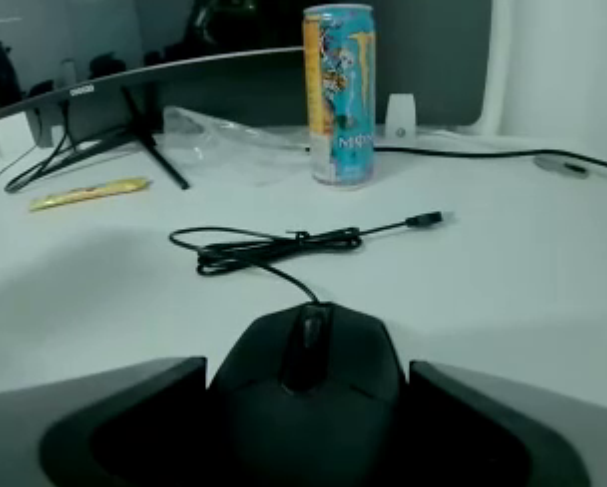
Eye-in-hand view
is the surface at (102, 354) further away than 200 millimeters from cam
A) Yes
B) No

B) No

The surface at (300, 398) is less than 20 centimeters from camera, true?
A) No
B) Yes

B) Yes

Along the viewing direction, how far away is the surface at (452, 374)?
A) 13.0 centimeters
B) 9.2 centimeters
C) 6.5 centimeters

B) 9.2 centimeters

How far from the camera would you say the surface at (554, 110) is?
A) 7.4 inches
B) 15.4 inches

B) 15.4 inches

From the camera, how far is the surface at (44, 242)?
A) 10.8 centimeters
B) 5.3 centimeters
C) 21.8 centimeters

C) 21.8 centimeters

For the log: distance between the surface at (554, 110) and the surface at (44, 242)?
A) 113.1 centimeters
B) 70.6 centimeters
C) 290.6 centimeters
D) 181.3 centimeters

B) 70.6 centimeters

